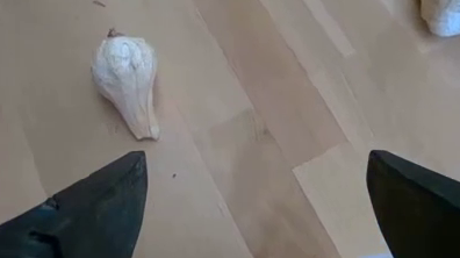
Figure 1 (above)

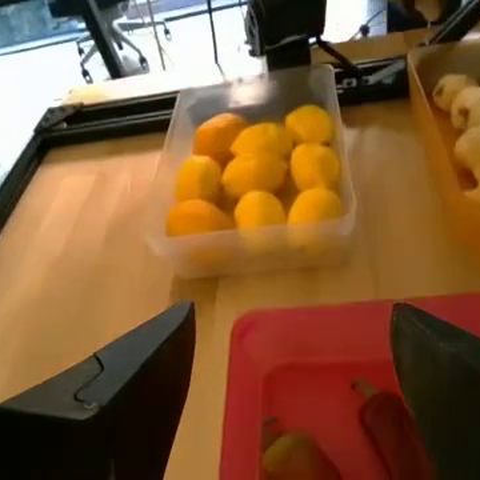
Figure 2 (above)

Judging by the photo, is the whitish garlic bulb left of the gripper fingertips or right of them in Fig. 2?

right

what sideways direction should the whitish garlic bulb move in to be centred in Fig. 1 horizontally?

right

